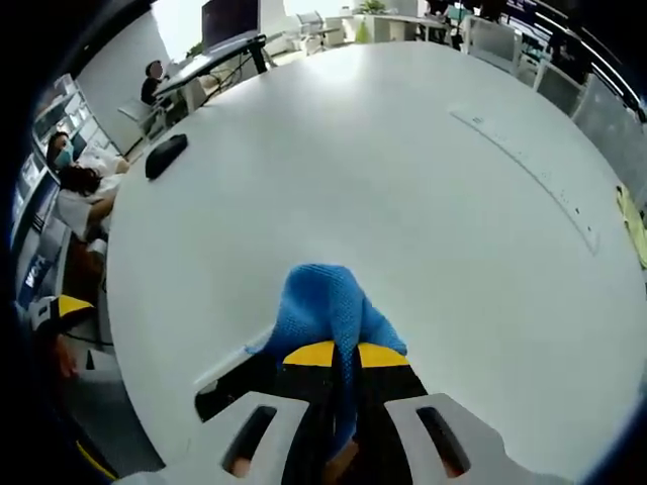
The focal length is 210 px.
Query: Looking at this photo, what's the depth of the cleaning cloth at (x=329, y=303) in centimeters? Tell me briefly.
Result: Its depth is about 11.6cm.
Query: What's the range from the camera to the point at (x=223, y=405) in centimeters? Tell me briefly.
Result: The point at (x=223, y=405) sits about 11.4cm away.
Query: the mouse at (x=166, y=155) or the bare table at (x=426, y=172) nearer to camera
Tell me briefly.
Result: I'd say the bare table.
Query: How far away does the point at (x=488, y=201) sit from the point where this was shot in centimeters? Tell me briefly.
Result: Around 16.7cm.
Query: How far off is the point at (x=208, y=391) from whoever took this picture in centimeters? Tell me briefly.
Result: Depth: 11.9cm.
Query: Between the point at (x=392, y=223) and the point at (x=283, y=319), which is nearer the lens? Tell me briefly.
Result: The point at (x=283, y=319) is closest.
Query: Distance of the point at (x=489, y=395) from the lens in centimeters? Tell me briefly.
Result: Looks like 9.9cm.
